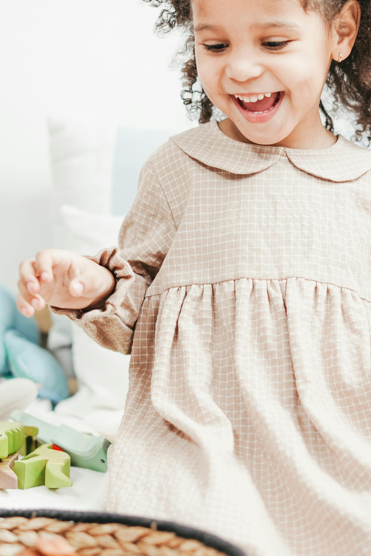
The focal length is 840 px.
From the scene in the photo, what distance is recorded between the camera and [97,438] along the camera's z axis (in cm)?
97

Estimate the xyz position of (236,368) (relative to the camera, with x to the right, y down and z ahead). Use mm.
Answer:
(46, 83, 774)

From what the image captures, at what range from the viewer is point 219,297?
2.66 feet

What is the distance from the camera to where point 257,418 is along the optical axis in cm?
74

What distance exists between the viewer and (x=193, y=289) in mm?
822

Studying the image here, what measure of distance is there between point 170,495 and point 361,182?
0.38 m

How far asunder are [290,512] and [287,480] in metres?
0.03

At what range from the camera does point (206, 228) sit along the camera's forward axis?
2.73 ft

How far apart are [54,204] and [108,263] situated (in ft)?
1.68

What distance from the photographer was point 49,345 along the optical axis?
1335 millimetres

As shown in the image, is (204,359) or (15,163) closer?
(204,359)

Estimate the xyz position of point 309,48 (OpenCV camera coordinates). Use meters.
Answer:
(0.12, -0.22, 0.81)

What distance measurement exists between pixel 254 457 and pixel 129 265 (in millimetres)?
234

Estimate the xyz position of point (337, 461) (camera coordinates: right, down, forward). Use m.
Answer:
(0.13, 0.16, 0.73)

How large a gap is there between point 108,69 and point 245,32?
0.73 m

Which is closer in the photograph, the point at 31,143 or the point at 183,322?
the point at 183,322

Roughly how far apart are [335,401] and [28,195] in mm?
835

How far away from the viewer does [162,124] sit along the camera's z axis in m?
1.46

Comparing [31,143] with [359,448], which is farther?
[31,143]

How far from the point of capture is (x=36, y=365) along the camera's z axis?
4.00 ft

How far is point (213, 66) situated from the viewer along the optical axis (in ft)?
2.65
